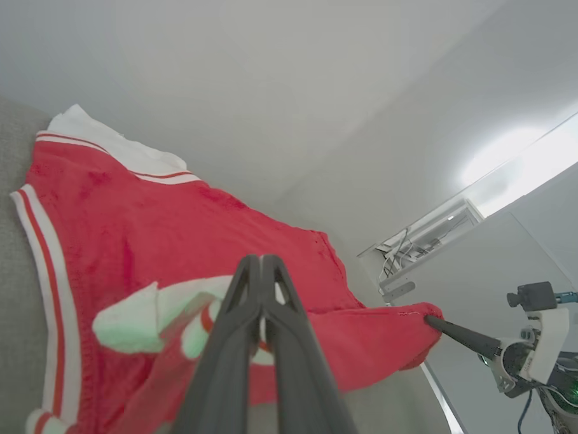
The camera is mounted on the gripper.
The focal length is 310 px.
Prompt: Determine the distance from pixel (210,224) to pixel (128,238). Give it in centimeters. Number only.
Response: 10.8

Prompt: Tell me the distance from the camera to pixel (210,224). Give it in centimeters. Number only.
Response: 33.2

Prompt: How far is pixel (279,150) from me, looking through this camera? Give it in centimeters. Number only.
Response: 62.7

Prompt: Does pixel (257,19) lie farther from the camera than pixel (128,238)? (yes/no)
Response: Yes.

Prompt: What's the camera depth reading for pixel (74,132)? Give it in centimeters. Number only.
Response: 26.8

